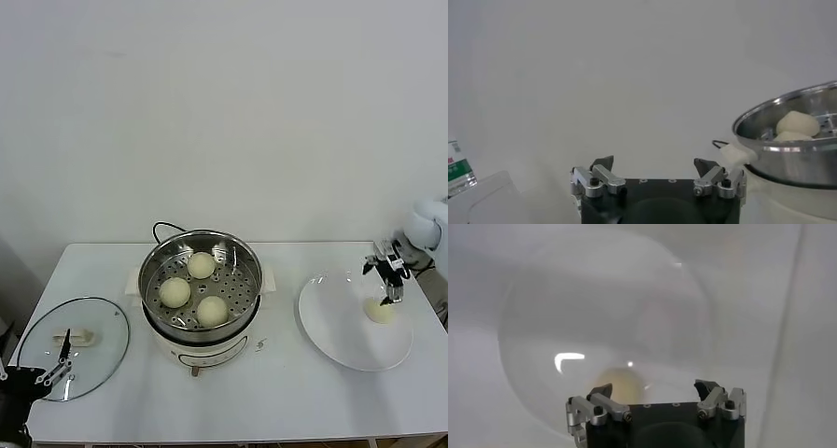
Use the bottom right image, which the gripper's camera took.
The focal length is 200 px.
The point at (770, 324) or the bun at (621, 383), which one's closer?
The bun at (621, 383)

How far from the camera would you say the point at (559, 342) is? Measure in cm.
30.3 centimeters

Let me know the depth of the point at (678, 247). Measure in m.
0.332 meters

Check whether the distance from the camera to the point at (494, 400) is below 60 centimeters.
Yes

